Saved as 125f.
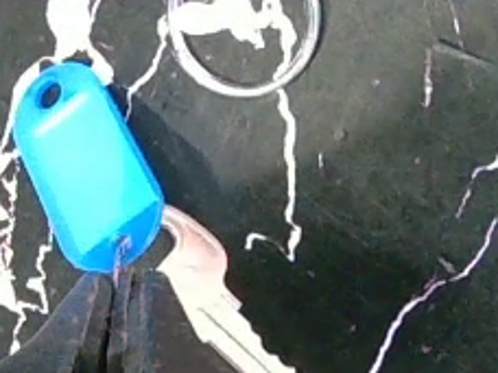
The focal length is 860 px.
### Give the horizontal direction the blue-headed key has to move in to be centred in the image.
right

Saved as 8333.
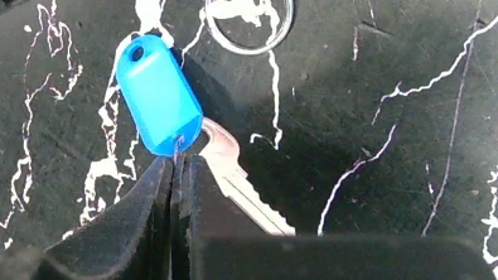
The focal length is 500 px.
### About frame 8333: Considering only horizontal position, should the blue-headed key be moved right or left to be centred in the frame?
right

